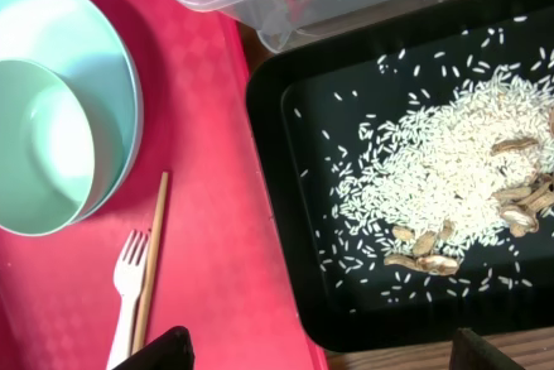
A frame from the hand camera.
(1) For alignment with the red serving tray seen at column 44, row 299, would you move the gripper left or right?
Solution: left
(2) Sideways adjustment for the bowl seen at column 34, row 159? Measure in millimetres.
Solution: left by 229 mm
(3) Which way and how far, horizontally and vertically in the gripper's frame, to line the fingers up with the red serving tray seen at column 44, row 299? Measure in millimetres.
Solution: left by 238 mm, then down by 153 mm
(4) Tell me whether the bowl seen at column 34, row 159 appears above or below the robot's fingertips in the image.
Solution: above
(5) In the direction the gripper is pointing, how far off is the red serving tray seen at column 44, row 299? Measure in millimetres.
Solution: around 207 mm
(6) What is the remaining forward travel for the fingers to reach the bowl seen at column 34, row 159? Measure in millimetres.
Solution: around 233 mm
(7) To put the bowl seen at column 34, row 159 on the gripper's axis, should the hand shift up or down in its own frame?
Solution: down
